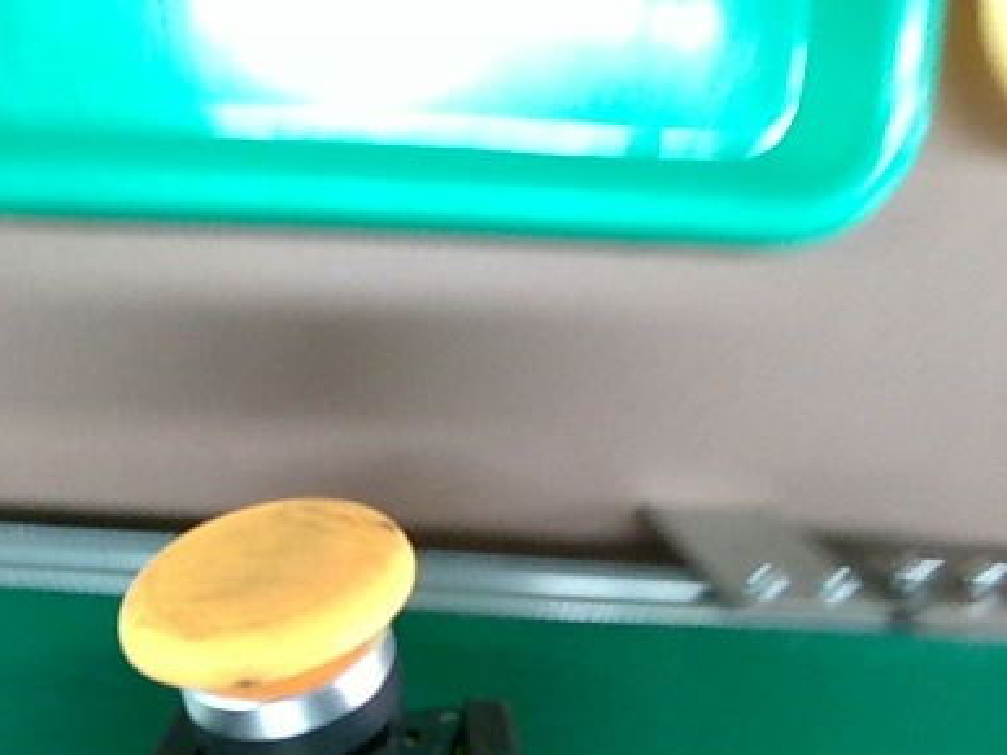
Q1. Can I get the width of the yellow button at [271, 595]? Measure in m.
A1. 0.039m

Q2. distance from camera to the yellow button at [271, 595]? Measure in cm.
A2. 13.0cm

